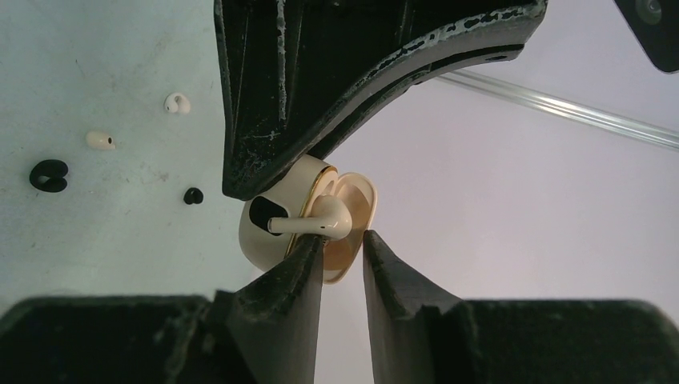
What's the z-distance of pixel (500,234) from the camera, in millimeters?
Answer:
776 millimetres
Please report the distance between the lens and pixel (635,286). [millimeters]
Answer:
725 millimetres
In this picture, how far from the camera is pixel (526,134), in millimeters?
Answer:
844 millimetres
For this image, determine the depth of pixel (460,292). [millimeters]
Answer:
744 millimetres
